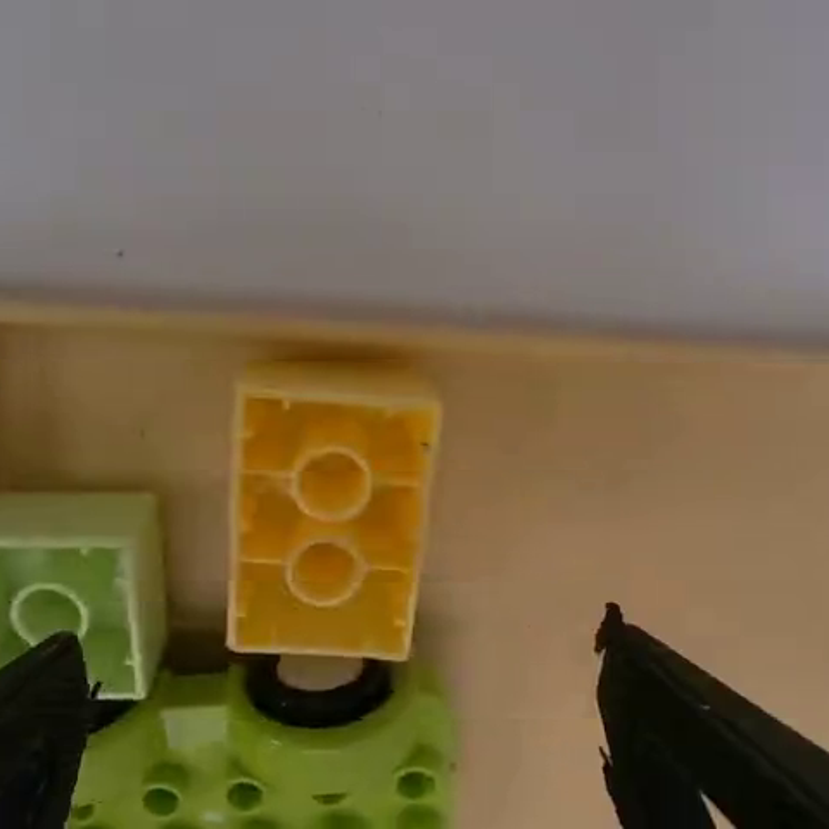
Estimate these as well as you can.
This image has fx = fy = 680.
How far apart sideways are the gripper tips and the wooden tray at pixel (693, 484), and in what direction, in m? 0.071 metres to the right
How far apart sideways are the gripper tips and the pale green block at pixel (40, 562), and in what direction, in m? 0.054 metres to the left
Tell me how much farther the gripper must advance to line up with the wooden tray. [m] around 0.047 metres
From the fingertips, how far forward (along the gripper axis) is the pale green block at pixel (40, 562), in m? around 0.025 metres
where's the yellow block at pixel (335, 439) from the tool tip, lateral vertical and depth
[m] 0.001 metres to the left / 0.022 metres up / 0.028 metres forward
